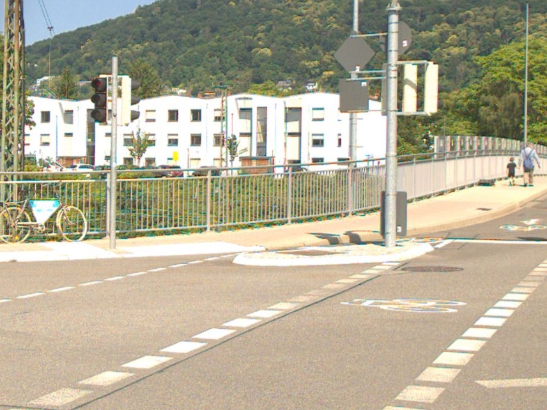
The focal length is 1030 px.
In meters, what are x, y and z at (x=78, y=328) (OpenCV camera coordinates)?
(-1.82, 1.11, 9.56)

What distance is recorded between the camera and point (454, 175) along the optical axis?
35651 mm

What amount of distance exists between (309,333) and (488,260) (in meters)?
7.98

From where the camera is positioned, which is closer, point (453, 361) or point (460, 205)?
point (453, 361)

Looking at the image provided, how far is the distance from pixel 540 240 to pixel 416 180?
31.9ft

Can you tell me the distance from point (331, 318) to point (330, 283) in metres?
2.99

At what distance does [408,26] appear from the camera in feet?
60.6

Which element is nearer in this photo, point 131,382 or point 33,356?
point 131,382

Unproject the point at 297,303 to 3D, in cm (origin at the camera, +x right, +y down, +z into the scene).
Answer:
(25, 102, 1146)

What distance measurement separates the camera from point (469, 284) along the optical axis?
530 inches

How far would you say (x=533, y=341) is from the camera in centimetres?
912

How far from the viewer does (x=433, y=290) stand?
12.7m

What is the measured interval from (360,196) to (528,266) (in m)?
10.6

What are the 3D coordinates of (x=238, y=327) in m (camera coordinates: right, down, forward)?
(-0.33, 1.09, 9.74)

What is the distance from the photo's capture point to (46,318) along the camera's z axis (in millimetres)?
10174

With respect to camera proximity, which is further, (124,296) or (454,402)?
(124,296)

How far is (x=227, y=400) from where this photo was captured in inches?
264

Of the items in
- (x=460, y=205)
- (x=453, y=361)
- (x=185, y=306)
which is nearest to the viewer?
(x=453, y=361)

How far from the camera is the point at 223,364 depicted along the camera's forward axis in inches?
312

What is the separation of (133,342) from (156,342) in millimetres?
196

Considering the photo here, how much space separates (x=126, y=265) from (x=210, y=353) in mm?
7845

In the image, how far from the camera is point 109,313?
34.4ft

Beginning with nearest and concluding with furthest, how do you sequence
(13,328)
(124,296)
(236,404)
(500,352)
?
(236,404)
(500,352)
(13,328)
(124,296)
